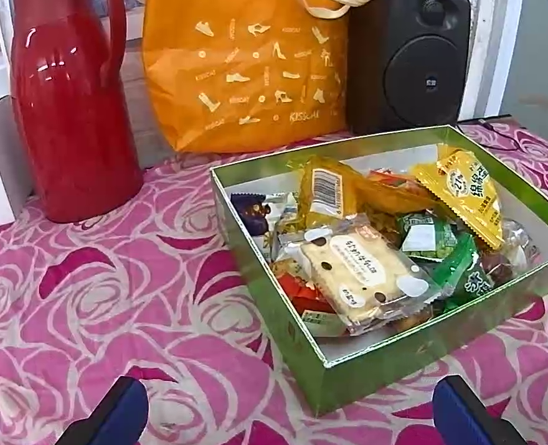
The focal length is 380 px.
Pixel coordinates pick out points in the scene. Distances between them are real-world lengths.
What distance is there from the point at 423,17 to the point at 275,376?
393mm

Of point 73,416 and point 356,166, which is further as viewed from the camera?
point 356,166

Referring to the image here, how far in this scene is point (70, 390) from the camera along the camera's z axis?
8.81 inches

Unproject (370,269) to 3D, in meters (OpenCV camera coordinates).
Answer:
(0.059, 0.028, 0.227)

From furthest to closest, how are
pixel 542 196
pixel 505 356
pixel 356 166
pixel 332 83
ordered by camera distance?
pixel 332 83 → pixel 356 166 → pixel 542 196 → pixel 505 356

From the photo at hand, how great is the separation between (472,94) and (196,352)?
0.623 metres

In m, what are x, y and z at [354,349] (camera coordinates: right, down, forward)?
(0.056, 0.088, 0.254)

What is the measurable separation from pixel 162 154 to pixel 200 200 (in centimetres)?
16.7

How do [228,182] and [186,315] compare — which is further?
[228,182]

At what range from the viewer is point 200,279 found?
316 millimetres

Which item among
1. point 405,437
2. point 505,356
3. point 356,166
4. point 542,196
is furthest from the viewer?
point 356,166

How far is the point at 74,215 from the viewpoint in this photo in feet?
1.302

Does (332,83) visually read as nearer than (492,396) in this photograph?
No

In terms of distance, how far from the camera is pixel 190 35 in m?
0.369

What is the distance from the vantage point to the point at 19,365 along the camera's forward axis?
0.237 metres

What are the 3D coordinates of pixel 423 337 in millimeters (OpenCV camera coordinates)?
(88, 67, 207)

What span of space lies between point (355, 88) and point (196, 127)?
215 mm

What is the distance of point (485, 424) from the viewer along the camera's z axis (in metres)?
0.072

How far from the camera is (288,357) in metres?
0.241

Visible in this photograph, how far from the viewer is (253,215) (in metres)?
0.314

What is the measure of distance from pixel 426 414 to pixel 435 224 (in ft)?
0.470

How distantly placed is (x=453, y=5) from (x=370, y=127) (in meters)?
0.191

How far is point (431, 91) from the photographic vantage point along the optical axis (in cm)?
41.0
